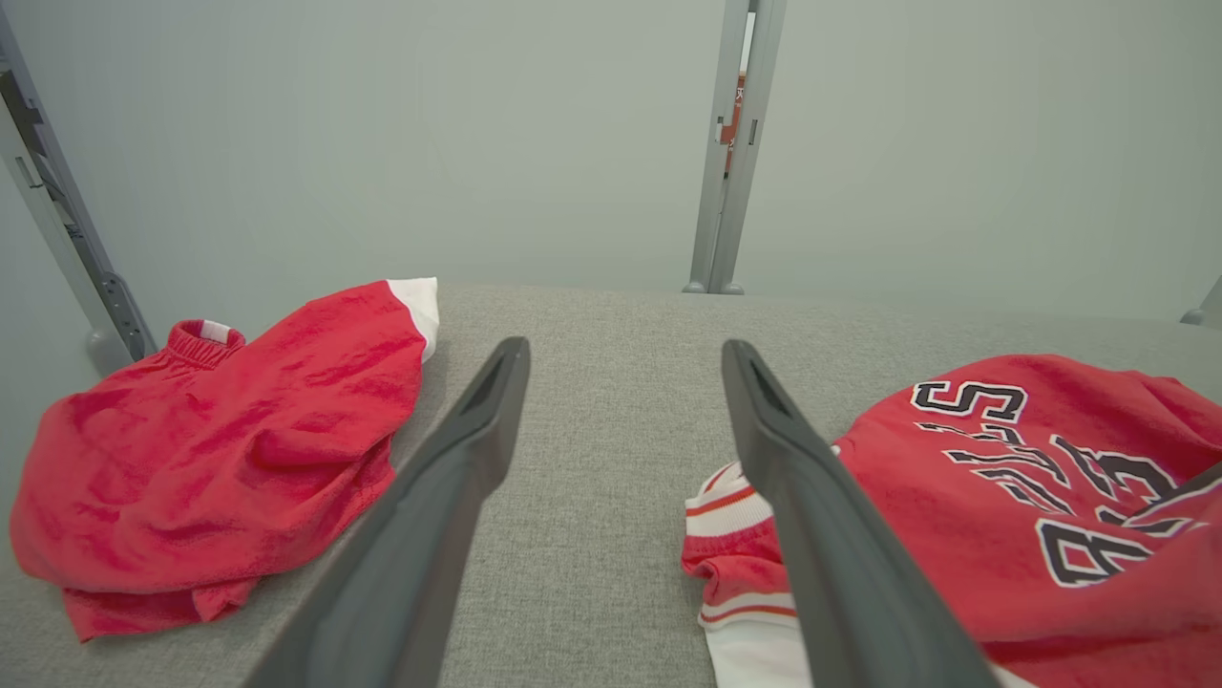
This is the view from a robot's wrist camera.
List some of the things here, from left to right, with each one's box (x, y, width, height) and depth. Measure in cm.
red garment: [11, 279, 426, 362], 17.8 cm
red garment: [684, 355, 538, 332], 18.1 cm

